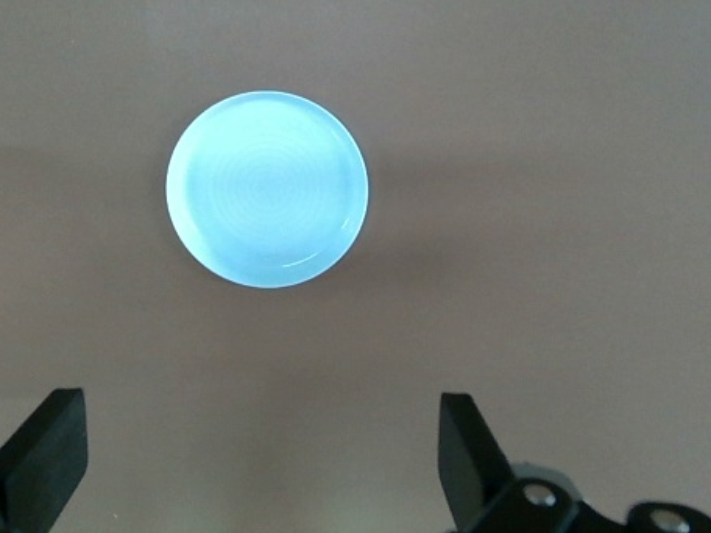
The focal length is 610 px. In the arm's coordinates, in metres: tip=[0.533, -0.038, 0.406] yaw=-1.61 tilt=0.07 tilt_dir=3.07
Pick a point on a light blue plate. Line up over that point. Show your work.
Light blue plate: at (267, 189)
Where the gripper would land: (293, 174)
Offset right in the image ~ -0.024 m
Offset up in the image ~ -0.014 m
Image right, in the arm's axes = (cos(yaw), sin(yaw)) = (cos(-1.61), sin(-1.61)) = (-0.039, -0.999)
Image up, in the arm's axes = (-sin(yaw), cos(yaw)) = (0.999, -0.039)
Move = offset right * image right + offset up * image up = -0.024 * (-0.039, -0.999) + (-0.014) * (0.999, -0.039) = (-0.013, 0.025) m
New position = tip + move = (0.533, -0.038) + (-0.013, 0.025) = (0.520, -0.013) m
Distance to move = sqrt((-0.013)**2 + 0.025**2) = 0.028 m
Lined up already (within 0.02 m)? 0.028 >= 0.02, so no
